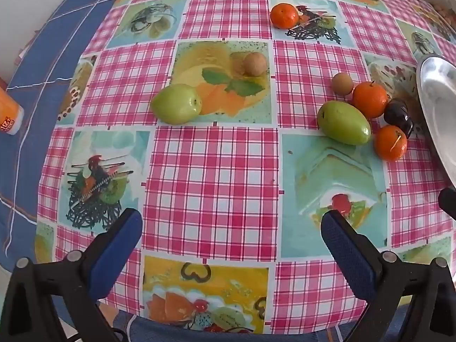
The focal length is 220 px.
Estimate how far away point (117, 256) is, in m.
0.074
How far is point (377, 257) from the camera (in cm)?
6.0
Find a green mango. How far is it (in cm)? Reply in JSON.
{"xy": [342, 122], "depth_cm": 17.4}
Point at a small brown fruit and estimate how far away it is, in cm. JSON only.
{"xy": [254, 63], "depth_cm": 21.3}
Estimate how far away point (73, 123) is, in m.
0.227
